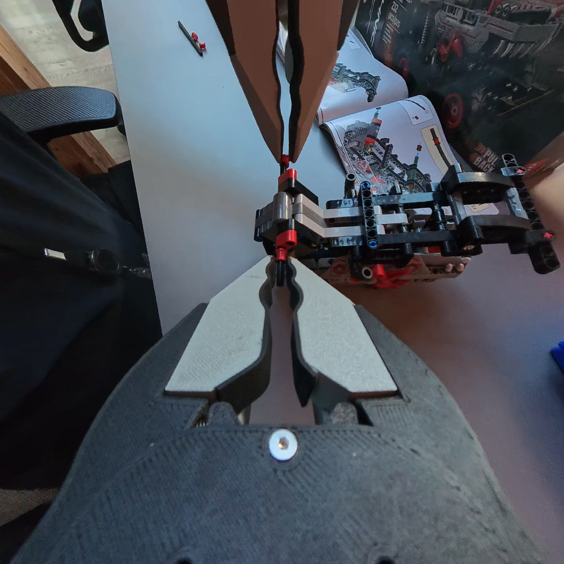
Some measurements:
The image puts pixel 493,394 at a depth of 19.3 centimetres.
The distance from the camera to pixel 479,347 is 20.6 centimetres.
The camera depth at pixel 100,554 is 3.7 centimetres.
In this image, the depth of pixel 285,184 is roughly 16.0 centimetres.
